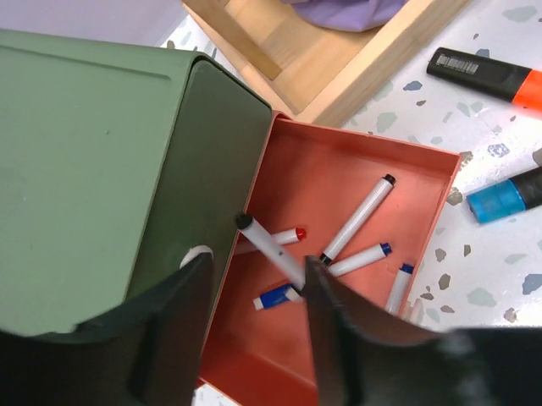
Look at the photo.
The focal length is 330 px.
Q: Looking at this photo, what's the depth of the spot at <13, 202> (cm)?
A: 18.6 cm
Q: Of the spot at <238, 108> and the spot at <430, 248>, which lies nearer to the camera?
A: the spot at <238, 108>
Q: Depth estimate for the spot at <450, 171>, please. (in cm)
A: 19.4 cm
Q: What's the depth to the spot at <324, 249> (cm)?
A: 23.5 cm
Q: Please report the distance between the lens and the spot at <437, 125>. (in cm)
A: 29.0 cm
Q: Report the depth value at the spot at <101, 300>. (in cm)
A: 14.7 cm
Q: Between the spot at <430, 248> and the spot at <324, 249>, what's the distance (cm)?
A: 11.2 cm
